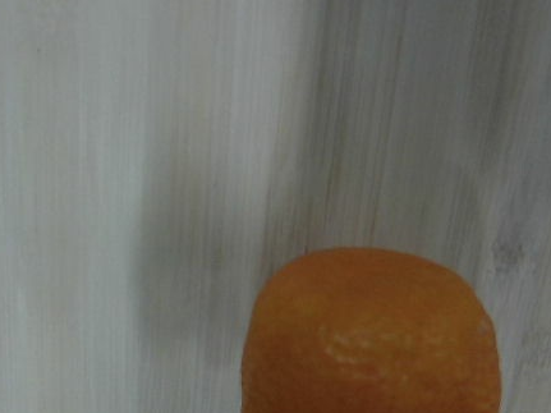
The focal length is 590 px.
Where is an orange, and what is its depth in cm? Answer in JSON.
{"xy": [371, 366], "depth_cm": 13.5}
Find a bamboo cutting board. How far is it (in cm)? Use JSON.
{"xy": [194, 108], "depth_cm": 17.7}
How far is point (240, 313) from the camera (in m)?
0.198
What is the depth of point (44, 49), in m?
0.168
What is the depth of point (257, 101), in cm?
17.8
